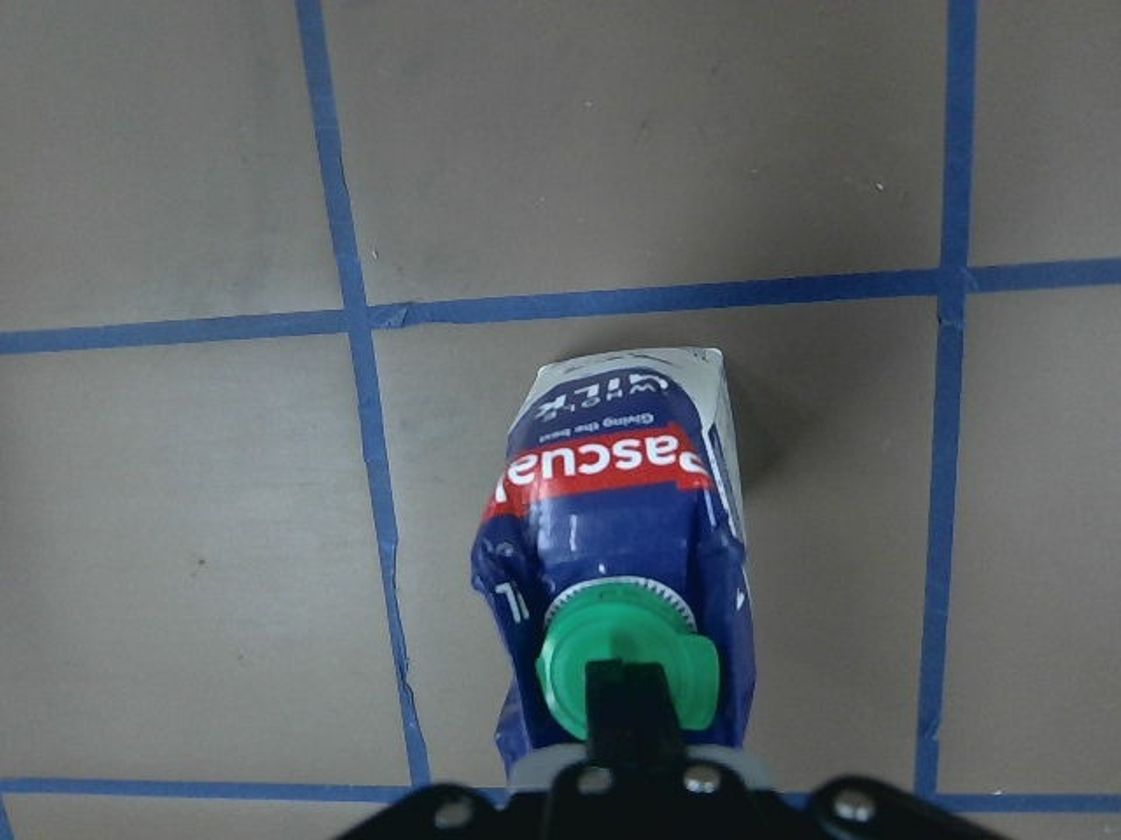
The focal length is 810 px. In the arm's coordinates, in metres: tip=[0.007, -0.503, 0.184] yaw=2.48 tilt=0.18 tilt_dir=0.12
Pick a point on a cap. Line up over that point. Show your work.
Cap: at (624, 657)
Where the gripper would land: (652, 460)
Offset right in the image ~ 0.001 m
Offset up in the image ~ 0.016 m, after correcting for the viewing angle (in raw pixels, the point is below the landing spot)
Image right, in the arm's axes = (cos(yaw), sin(yaw)) = (cos(2.48), sin(2.48)) = (-0.789, 0.614)
Image up, in the arm's axes = (-sin(yaw), cos(yaw)) = (-0.614, -0.789)
Move = offset right * image right + offset up * image up = 0.001 * (-0.789, 0.614) + 0.016 * (-0.614, -0.789) = (-0.011, -0.012) m
New position = tip + move = (0.007, -0.503) + (-0.011, -0.012) = (-0.004, -0.515) m
Length of the move = sqrt((-0.011)**2 + (-0.012)**2) = 0.016 m
Lined up already (within 0.02 m)? 0.016 < 0.02, so yes
